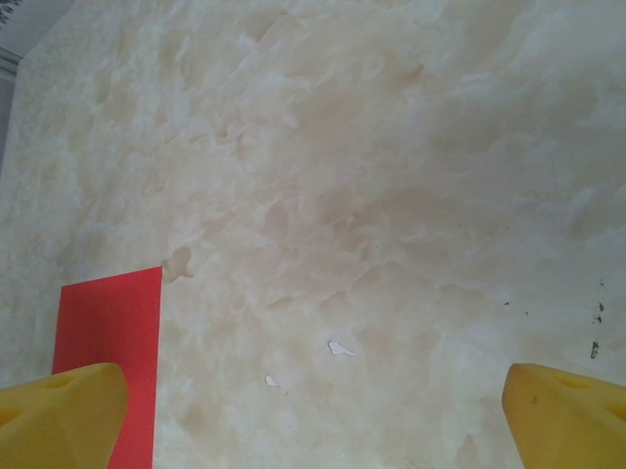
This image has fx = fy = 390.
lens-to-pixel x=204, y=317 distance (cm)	27.5
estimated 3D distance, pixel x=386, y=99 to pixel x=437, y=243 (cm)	8.8
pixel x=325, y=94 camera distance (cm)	24.2
